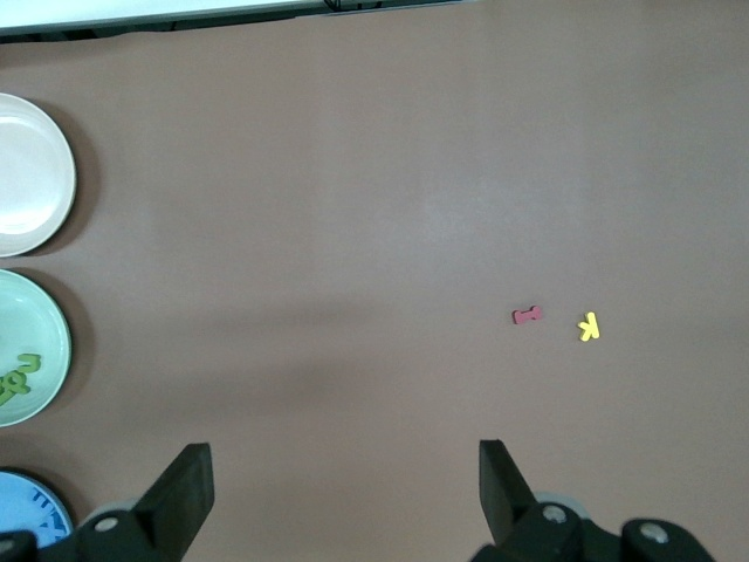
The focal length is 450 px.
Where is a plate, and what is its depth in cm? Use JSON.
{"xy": [38, 166], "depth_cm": 56.6}
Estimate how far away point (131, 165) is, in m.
0.568
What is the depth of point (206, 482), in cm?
14.4
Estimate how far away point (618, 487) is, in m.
0.573
